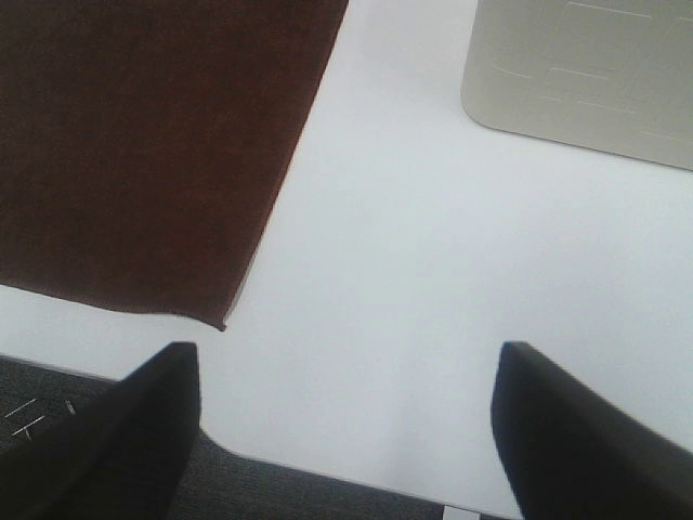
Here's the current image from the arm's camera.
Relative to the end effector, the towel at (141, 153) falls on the left.
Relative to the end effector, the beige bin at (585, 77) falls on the right.
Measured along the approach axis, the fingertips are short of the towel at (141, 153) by 308 millimetres.
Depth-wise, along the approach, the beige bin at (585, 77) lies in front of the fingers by 252 millimetres.
